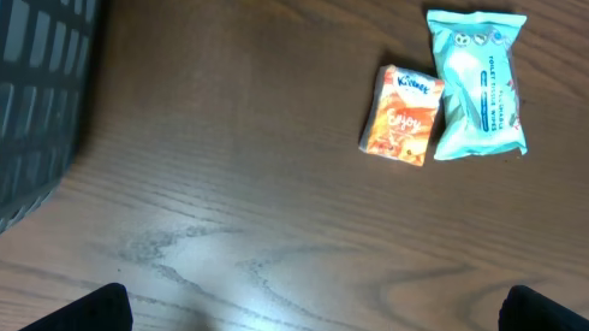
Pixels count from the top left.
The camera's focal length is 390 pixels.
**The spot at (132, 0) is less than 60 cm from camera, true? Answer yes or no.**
yes

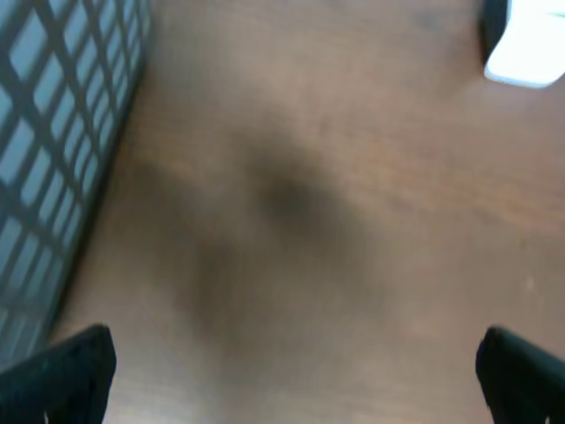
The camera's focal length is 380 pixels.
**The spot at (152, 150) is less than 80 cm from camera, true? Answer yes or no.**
yes

